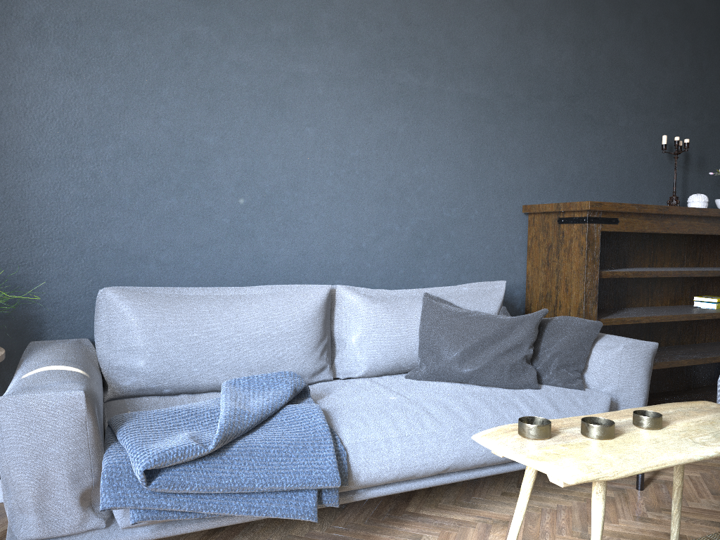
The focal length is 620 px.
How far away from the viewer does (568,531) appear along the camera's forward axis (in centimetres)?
211

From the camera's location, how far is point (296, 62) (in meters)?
2.66

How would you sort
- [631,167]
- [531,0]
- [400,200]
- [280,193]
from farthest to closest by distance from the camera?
[631,167] > [531,0] > [400,200] > [280,193]

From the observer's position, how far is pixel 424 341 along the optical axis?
8.07 ft

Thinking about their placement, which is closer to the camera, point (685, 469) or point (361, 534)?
point (361, 534)

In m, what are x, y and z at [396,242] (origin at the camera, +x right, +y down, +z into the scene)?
(0.17, -0.18, 2.94)

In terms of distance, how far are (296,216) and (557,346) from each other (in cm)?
121

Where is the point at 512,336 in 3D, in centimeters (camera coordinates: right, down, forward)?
(59, 22, 240)

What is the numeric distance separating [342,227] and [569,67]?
1.60 meters

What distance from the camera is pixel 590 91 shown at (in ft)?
11.2

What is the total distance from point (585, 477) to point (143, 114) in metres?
2.04

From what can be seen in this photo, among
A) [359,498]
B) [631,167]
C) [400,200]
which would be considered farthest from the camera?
[631,167]

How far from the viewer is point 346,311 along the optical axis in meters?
2.51

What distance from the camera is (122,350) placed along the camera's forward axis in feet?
6.88

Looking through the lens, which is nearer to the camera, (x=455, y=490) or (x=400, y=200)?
(x=455, y=490)

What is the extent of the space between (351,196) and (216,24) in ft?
2.96

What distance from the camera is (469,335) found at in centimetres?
241

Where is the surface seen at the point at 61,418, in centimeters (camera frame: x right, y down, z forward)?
(-73, 34, 152)

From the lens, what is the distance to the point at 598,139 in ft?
11.4

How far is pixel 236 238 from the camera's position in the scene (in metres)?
2.60

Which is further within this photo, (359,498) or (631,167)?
(631,167)

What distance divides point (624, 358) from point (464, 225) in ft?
3.37

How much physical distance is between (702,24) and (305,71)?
2641 millimetres
